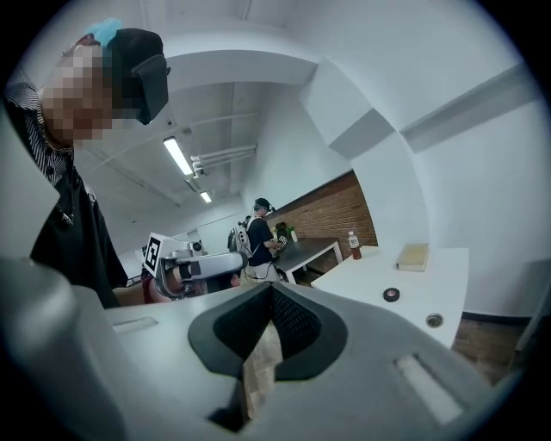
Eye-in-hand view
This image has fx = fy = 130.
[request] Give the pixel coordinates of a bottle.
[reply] column 353, row 245
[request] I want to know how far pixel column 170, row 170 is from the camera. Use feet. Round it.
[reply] 9 feet
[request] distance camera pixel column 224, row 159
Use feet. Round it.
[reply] 9 feet
